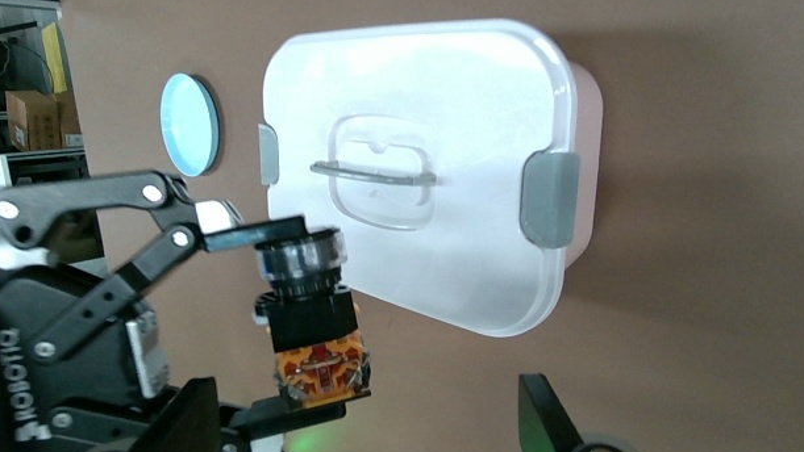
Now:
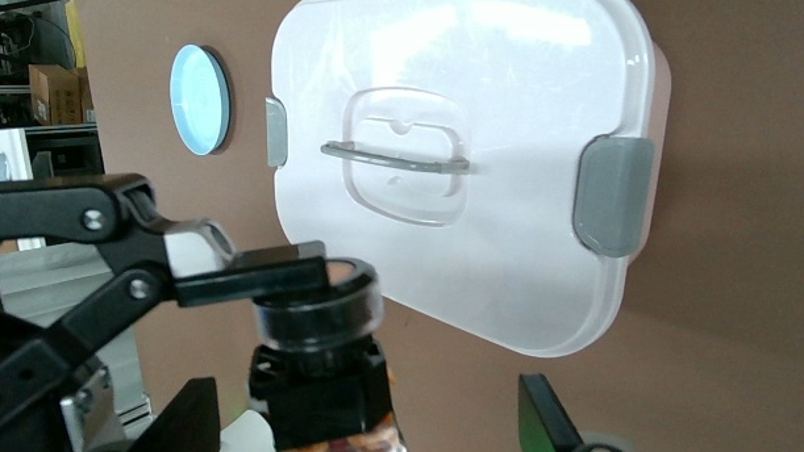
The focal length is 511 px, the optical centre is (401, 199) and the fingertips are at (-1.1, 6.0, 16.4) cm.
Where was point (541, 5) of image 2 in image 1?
[486, 48]
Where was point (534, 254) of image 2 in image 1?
[491, 250]
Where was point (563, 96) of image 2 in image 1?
[507, 120]
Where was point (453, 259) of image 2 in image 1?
[424, 258]
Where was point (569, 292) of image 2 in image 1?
[518, 280]
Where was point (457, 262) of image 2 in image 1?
[427, 260]
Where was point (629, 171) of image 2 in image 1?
[560, 179]
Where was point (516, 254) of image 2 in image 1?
[476, 250]
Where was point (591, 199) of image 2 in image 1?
[533, 202]
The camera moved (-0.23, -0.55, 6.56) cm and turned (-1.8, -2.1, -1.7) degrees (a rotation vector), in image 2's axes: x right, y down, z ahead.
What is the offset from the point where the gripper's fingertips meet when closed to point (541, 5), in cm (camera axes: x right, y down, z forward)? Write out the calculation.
Same point in image 1: (486, 48)
Lens distortion: small
With the camera's turn undone = (486, 48) rotated by (1.8, 2.1, 1.7) degrees = (511, 32)
Shift in x = 511 - 541 = -30 px
Pixels from centre = 511 - 401 = 110 px
Depth = (focal length * move right - pixels from centre * move ahead) / shift = (511 * (-0.23) - 110 * 6.56) / (-30) = (-117.53 - 721.6) / (-30) = -839.13 / (-30) = 28.0 cm
Right of the camera = (x - centre x) * depth / focal length = (541 - 401) * 28.0 / 511 = 7.7 cm
Down from the camera = (y - centre y) * depth / focal length = (5 - 199) * 28.0 / 511 = -10.6 cm
Offset = (right, down, depth) - fingertips = (7.7, -10.6, 28.0) - (-1.1, 6.0, 16.4) = (8.8, -16.6, 11.6) cm
Is that point where the fingertips would close? no
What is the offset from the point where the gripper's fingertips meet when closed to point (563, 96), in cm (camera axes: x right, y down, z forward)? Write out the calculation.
Same point in image 1: (507, 120)
Lens distortion: small
With the camera's turn undone = (507, 120) rotated by (1.8, 2.1, 1.7) degrees = (530, 106)
Shift in x = 530 - 563 = -33 px
Pixels from centre = 530 - 401 = 129 px
Depth = (focal length * move right - pixels from centre * move ahead) / shift = (511 * (-0.23) - 129 * 6.56) / (-33) = (-117.53 - 846.24) / (-33) = -963.77 / (-33) = 29.2 cm
Right of the camera = (x - centre x) * depth / focal length = (563 - 401) * 29.2 / 511 = 9.3 cm
Down from the camera = (y - centre y) * depth / focal length = (96 - 199) * 29.2 / 511 = -5.9 cm
Offset = (right, down, depth) - fingertips = (9.3, -5.9, 29.2) - (-1.1, 6.0, 16.4) = (10.4, -11.9, 12.8) cm
Is that point where the fingertips would close? no
